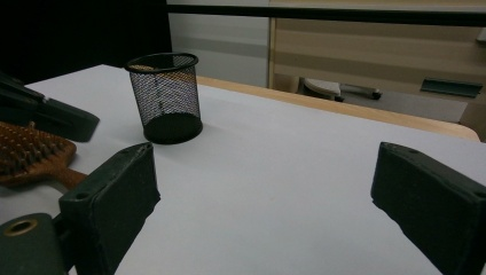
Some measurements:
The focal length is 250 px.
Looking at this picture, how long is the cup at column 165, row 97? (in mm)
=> 126 millimetres
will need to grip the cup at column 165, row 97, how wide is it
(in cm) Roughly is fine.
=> 8 centimetres
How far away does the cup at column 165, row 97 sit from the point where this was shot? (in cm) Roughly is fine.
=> 29 centimetres
